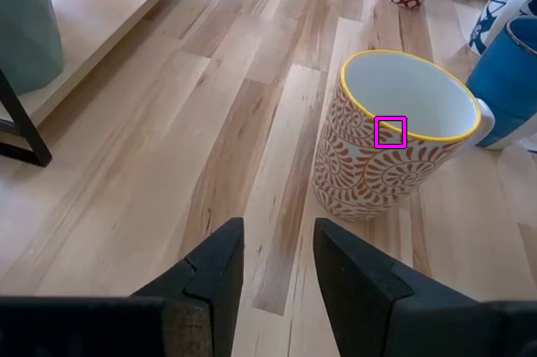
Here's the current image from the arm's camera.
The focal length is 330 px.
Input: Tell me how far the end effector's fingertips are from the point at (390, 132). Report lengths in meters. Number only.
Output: 0.104
